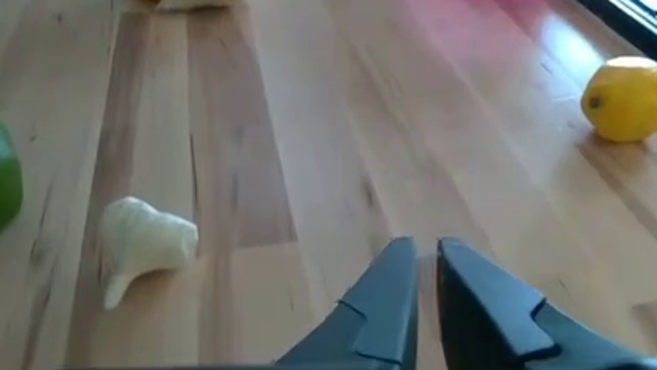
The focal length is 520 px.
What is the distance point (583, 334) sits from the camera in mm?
62

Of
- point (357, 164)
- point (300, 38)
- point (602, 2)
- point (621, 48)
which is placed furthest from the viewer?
point (602, 2)

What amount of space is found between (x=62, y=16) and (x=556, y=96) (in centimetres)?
34.3

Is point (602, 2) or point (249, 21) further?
point (602, 2)

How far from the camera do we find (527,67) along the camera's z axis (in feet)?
1.22

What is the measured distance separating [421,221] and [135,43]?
22.6cm

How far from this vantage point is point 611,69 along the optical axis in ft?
0.95

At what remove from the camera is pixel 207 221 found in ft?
0.79

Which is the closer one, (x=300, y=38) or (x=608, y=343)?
(x=608, y=343)

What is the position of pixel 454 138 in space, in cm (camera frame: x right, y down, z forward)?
(7.5, -2.7, 29.8)

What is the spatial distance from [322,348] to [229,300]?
15.4 cm

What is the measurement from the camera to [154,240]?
20.0 cm

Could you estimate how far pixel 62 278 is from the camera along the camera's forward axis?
0.698 ft

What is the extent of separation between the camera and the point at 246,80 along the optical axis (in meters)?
0.33

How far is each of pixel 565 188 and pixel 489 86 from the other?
0.337ft

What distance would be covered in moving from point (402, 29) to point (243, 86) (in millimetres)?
147

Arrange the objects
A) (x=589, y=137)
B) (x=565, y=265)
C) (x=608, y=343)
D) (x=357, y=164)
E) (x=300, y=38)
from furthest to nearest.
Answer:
(x=300, y=38), (x=589, y=137), (x=357, y=164), (x=565, y=265), (x=608, y=343)

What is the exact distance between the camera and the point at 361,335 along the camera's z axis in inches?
2.52

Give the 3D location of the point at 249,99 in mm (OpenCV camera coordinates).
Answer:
(-45, -51, 311)

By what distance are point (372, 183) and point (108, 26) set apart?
0.22 meters

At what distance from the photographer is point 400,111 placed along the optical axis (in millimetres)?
314

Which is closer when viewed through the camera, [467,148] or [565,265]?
[565,265]

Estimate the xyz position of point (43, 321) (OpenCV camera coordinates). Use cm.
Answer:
(-10.2, 4.9, 19.9)
